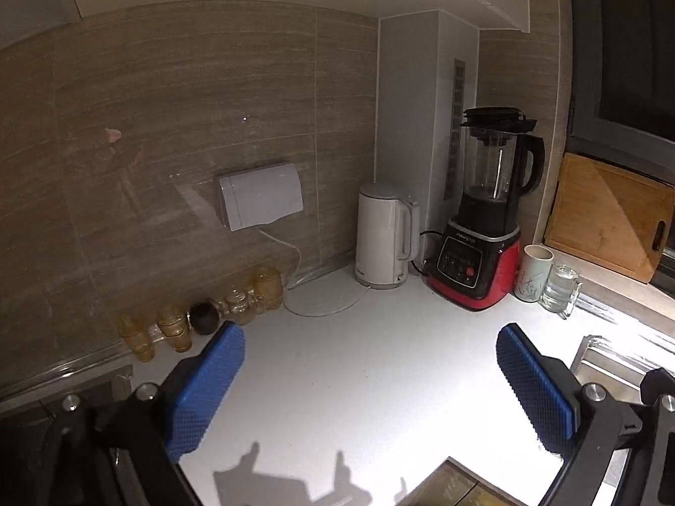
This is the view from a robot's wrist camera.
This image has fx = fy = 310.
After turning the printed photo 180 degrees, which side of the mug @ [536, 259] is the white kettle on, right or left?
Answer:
Right.
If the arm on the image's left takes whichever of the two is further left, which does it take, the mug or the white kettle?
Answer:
The white kettle.
